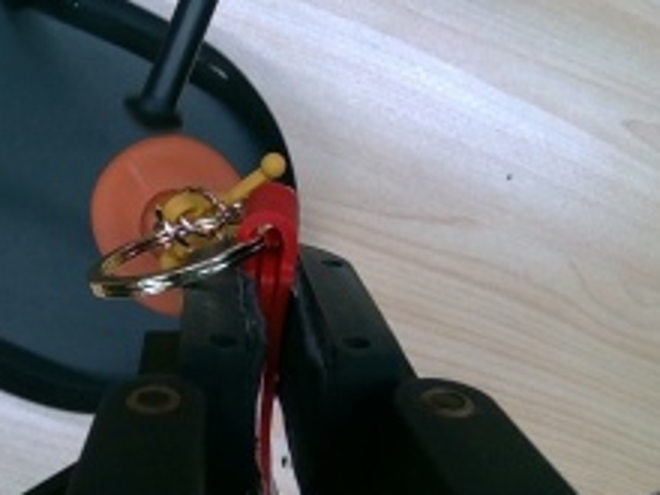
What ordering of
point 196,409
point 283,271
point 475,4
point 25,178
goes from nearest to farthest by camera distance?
point 196,409, point 283,271, point 25,178, point 475,4

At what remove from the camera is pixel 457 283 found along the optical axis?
0.944 feet

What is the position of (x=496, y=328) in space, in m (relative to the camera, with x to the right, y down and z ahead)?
(0.068, 0.035, 0.291)

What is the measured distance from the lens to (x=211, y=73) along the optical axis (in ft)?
0.866

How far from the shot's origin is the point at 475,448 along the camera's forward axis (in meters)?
0.068

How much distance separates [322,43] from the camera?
27.7 cm

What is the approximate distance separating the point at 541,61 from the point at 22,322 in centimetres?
24.2

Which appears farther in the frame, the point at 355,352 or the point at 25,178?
the point at 25,178

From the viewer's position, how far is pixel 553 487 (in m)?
0.063

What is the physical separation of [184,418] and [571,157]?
25.9 centimetres

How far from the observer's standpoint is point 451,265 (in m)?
0.287

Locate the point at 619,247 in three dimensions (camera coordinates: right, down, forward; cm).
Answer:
(11.8, 0.1, 29.8)

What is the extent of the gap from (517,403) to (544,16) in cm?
16.1

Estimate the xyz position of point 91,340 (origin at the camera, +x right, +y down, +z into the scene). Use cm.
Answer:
(-10.1, 3.9, 26.2)

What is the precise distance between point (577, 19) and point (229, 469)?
26.9cm

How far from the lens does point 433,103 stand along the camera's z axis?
284 mm

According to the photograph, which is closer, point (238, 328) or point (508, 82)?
point (238, 328)

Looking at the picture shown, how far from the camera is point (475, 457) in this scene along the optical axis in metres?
0.066

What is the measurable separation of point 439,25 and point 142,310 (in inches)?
6.70

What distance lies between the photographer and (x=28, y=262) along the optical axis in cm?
25.7

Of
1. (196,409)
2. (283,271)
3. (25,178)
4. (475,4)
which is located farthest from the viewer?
(475,4)

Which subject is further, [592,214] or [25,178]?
[592,214]
